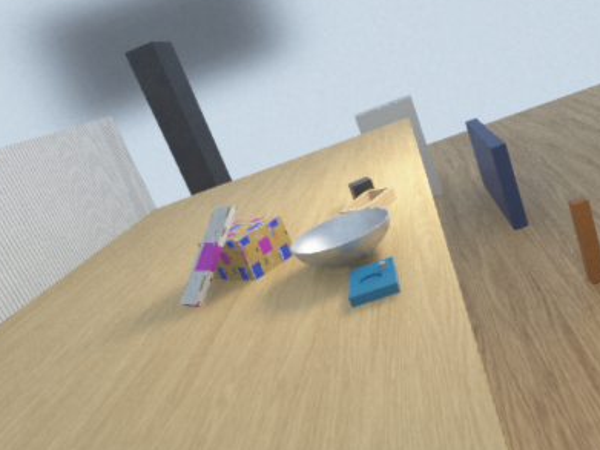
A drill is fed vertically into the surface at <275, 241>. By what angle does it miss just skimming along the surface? 0°
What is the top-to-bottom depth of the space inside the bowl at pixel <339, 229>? 4.0 cm
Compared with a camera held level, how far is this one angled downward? 14°
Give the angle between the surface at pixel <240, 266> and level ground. 89°
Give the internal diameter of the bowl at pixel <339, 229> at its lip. 13.7 cm
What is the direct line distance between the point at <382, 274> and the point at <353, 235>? 17.8 cm
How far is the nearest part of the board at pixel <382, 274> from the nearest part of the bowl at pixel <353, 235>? 2.0 cm
